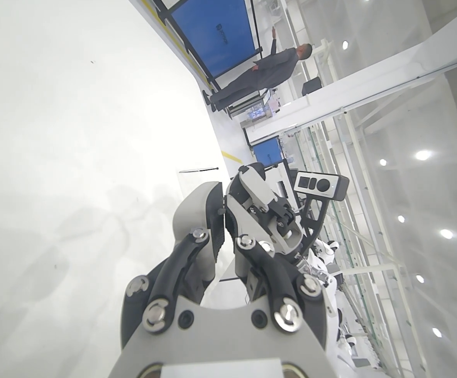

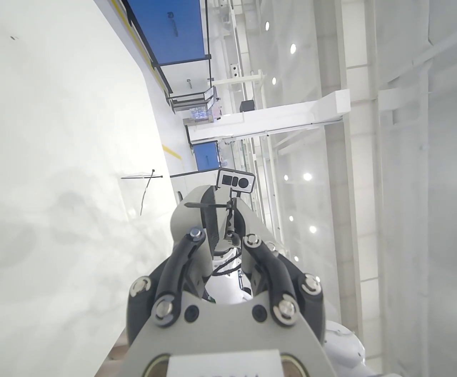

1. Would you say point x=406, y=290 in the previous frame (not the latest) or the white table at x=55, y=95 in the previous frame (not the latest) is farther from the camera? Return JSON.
{"estimate": "point x=406, y=290 in the previous frame (not the latest)"}
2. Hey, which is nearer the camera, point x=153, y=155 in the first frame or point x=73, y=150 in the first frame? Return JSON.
{"estimate": "point x=73, y=150 in the first frame"}
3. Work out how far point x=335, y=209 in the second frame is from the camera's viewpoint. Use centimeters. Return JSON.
{"estimate_cm": 291.7}
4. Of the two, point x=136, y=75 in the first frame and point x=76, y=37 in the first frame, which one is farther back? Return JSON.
{"estimate": "point x=136, y=75 in the first frame"}
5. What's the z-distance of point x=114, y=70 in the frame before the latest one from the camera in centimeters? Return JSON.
{"estimate_cm": 25.1}
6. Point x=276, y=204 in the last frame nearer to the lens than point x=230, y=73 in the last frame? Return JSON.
{"estimate": false}
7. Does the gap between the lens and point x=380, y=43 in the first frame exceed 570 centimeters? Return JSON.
{"estimate": false}
